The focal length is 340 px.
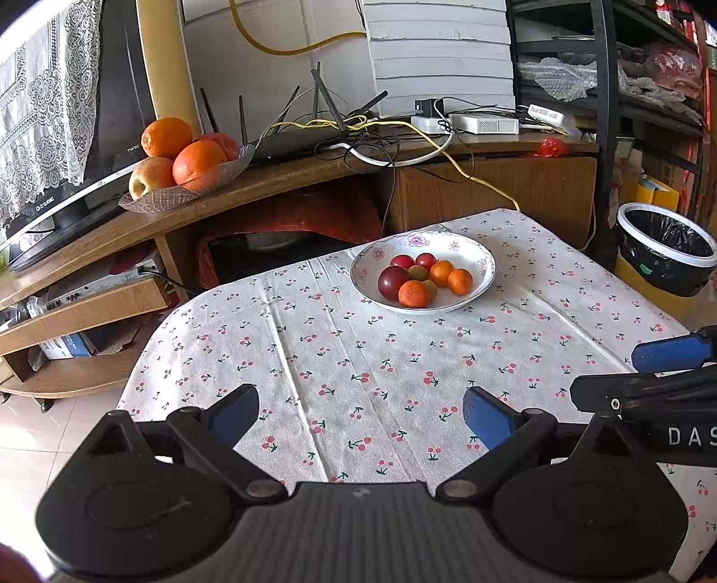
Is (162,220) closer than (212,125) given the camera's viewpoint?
Yes

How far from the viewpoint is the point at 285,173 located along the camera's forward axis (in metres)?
0.456

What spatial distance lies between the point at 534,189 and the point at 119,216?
81.9 cm

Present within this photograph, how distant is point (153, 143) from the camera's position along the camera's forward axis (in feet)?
1.310

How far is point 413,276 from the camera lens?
0.407 metres

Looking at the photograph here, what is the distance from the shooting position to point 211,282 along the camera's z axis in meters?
0.534

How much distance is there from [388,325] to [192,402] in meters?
0.233

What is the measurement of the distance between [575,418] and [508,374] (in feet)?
0.262

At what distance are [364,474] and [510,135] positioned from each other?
644 mm

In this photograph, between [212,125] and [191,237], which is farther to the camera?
[212,125]

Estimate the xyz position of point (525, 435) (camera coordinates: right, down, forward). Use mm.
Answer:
(44, 33, 77)

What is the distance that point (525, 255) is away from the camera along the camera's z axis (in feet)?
1.448

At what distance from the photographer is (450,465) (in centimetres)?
23.2

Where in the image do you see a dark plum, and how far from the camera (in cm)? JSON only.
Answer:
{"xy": [391, 283], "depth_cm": 37.8}

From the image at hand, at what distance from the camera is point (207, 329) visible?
16.00 inches

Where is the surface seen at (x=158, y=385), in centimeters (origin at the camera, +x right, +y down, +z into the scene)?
(-24.4, 8.9, 34.4)

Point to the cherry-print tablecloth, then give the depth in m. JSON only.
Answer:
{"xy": [359, 359], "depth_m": 0.341}

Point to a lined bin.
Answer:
[668,249]

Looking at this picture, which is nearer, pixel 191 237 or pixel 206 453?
pixel 206 453

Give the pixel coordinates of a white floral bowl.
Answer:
(482, 274)

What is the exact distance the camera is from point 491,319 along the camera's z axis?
356 mm
